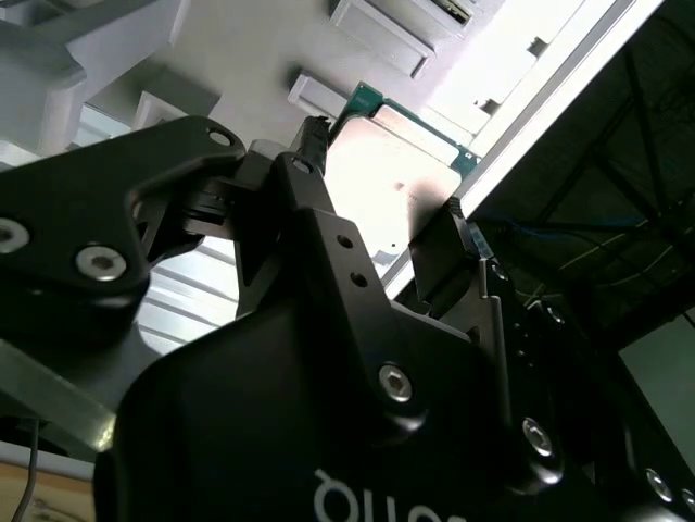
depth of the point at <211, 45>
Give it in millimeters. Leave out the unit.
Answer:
237
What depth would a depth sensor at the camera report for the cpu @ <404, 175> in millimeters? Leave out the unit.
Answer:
140
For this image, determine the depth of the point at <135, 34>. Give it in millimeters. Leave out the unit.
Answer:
175
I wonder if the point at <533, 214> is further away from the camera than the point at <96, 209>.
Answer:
Yes
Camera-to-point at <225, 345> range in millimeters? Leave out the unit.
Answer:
68
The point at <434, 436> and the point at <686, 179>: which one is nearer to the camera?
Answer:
point at <434, 436>
